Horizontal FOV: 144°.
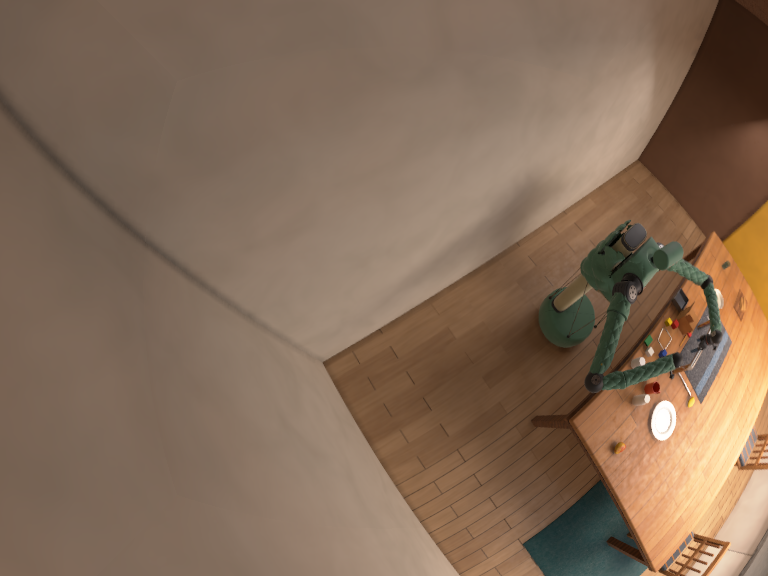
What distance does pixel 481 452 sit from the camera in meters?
2.14

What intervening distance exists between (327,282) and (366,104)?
933 millimetres

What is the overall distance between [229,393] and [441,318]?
205.5 cm

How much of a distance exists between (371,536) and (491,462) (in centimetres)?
146.1

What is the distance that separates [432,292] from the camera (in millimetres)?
2621

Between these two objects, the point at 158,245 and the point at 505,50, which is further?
the point at 505,50

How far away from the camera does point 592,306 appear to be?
2.29m

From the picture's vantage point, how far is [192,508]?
14.99 inches

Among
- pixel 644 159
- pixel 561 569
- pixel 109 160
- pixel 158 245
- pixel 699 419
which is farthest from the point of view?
pixel 644 159

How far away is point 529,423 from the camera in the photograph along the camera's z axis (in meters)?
2.18

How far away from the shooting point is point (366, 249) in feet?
4.89

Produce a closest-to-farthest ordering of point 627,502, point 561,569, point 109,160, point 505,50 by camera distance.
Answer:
point 109,160, point 505,50, point 627,502, point 561,569

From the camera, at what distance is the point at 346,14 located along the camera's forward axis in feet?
1.74

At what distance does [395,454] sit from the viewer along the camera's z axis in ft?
7.24

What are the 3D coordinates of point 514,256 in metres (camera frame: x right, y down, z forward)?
(1.268, -0.306, 2.783)

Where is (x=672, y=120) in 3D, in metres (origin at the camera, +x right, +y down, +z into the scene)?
(3.803, -2.208, 2.298)

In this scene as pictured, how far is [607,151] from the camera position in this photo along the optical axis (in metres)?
2.23

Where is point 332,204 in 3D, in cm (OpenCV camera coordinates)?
(-19.2, -31.1, 110.2)

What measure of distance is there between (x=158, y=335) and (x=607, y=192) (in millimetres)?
4334

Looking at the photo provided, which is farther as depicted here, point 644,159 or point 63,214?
point 644,159

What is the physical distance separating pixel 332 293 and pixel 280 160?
3.087ft

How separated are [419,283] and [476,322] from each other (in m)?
0.70

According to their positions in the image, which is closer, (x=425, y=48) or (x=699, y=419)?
(x=425, y=48)
